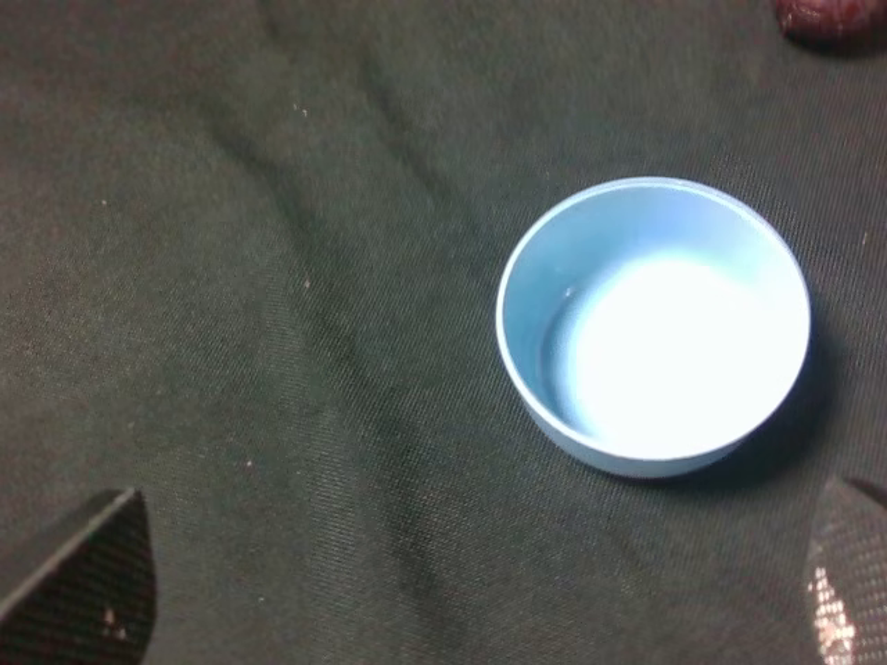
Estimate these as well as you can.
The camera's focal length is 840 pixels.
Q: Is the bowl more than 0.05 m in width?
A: yes
